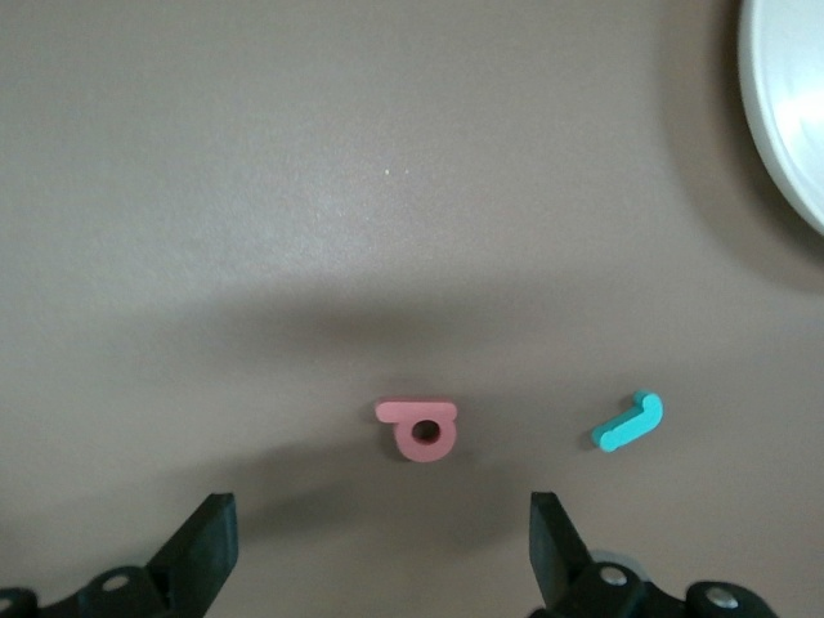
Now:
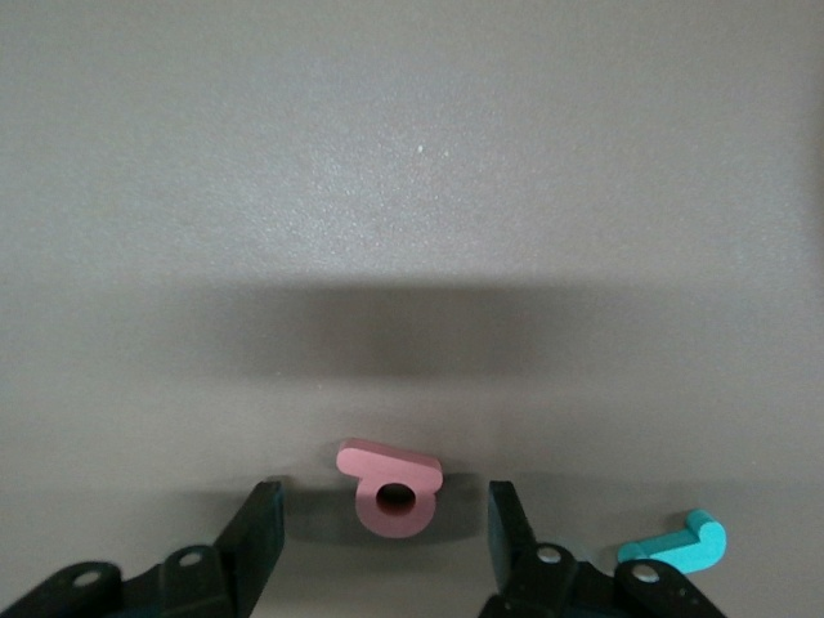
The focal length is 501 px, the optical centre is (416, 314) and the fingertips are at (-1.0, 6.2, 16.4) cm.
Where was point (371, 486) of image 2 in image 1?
[406, 427]
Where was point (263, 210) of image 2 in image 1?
[279, 240]
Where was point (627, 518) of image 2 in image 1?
[592, 408]
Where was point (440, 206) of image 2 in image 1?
[411, 211]
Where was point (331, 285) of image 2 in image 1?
[343, 286]
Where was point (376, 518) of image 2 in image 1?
[414, 449]
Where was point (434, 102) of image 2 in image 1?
[390, 135]
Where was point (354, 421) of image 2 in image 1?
[382, 383]
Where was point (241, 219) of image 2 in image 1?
[264, 251]
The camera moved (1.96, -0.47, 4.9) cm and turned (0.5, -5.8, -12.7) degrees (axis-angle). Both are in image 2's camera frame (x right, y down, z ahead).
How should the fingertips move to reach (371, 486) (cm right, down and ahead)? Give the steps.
Same point in image 1: (406, 427)
Lens distortion: small
With the camera's turn undone = (406, 427) rotated by (-0.5, 5.8, 12.7) degrees = (431, 432)
Shift in x = 431 - 371 = 60 px
Pixels from centre = 431 - 416 = 15 px
Depth = (focal length · move right - pixels from centre · move ahead) / shift = (501 · 1.96 - 15 · 4.9) / 60 = (981.96 - 73.5) / 60 = 908.46 / 60 = 15.1 cm
Right of the camera = (x - centre x) · depth / focal length = (371 - 416) · 15.1 / 501 = -1.4 cm
Down from the camera = (y - centre y) · depth / focal length = (486 - 314) · 15.1 / 501 = 5.2 cm
Offset = (right, down, depth) - fingertips = (-1.4, 5.2, 15.1) - (-1.0, 6.2, 16.4) = (-0.4, -1.0, -1.3) cm
If I closed now, would that point be between the fingertips? maybe
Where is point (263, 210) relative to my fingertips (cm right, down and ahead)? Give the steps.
Same point in image 1: (279, 240)
Lens distortion: small
With the camera's turn undone = (279, 240) rotated by (-0.5, 5.8, 12.7) degrees = (351, 224)
Shift in x = 351 - 263 = 88 px
Pixels from centre = 351 - 416 = -65 px
Depth = (focal length · move right - pixels from centre · move ahead) / shift = (501 · 1.96 - (-65) · 4.9) / 88 = (981.96 - (-318.5)) / 88 = 1300.46 / 88 = 14.8 cm
Right of the camera = (x - centre x) · depth / focal length = (263 - 416) · 14.8 / 501 = -4.5 cm
Down from the camera = (y - centre y) · depth / focal length = (210 - 314) · 14.8 / 501 = -3.1 cm
Offset = (right, down, depth) - fingertips = (-4.5, -3.1, 14.8) - (-1.0, 6.2, 16.4) = (-3.5, -9.3, -1.6) cm
If I closed now, would that point be between the fingertips? no
